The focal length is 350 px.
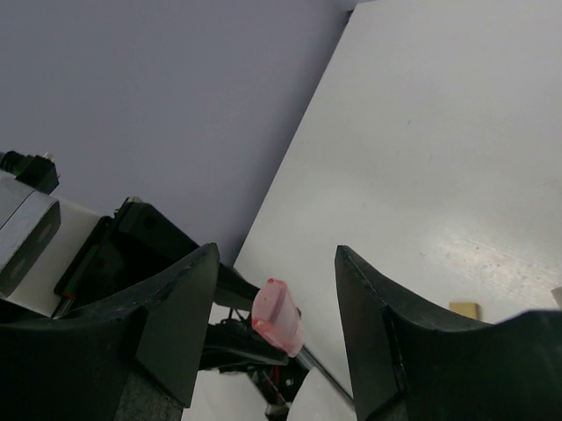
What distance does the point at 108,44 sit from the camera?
0.630 m

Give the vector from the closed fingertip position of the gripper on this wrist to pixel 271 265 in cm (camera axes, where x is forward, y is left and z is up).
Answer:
(60.5, 3.1, -10.6)

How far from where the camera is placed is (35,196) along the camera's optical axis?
145 mm

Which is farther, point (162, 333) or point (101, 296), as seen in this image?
point (101, 296)

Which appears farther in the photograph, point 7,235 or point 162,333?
point 7,235

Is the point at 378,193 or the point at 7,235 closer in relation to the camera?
the point at 7,235

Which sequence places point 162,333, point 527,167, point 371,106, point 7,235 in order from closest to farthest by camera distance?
point 162,333, point 7,235, point 527,167, point 371,106

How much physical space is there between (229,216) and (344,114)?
14.78 inches

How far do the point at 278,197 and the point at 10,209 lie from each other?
0.676 m

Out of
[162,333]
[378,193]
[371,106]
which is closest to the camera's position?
[162,333]

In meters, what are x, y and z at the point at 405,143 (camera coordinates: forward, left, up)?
(0.587, -0.199, 0.110)

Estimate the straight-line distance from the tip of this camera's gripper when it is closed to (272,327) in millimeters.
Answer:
47

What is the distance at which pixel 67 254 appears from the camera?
0.183 meters

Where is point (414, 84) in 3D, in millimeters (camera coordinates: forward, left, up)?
(613, -224, 221)

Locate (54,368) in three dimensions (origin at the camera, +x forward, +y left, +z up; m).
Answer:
(0.051, 0.035, -0.024)

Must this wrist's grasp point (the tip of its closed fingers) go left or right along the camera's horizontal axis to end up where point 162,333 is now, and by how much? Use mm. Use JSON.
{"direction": "left", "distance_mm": 26}

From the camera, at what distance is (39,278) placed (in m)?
0.172

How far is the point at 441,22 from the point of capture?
0.609 meters

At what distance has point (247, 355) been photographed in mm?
210

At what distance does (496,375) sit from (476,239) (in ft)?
1.545

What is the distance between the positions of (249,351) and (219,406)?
645mm

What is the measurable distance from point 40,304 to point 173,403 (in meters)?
0.123

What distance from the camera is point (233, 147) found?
824mm

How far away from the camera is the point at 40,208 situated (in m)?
0.144

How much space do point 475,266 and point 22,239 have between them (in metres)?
0.471

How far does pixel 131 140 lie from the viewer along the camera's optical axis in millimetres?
700

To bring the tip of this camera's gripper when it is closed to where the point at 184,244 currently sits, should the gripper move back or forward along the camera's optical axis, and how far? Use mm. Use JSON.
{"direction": "forward", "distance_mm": 63}
